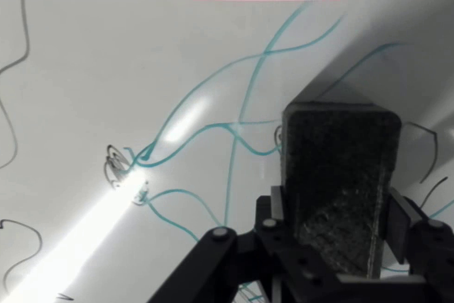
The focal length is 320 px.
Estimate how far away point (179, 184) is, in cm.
18.1
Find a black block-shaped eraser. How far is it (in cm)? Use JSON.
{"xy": [340, 153], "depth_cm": 13.7}
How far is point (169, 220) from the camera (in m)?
0.192
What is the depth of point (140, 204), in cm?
18.8
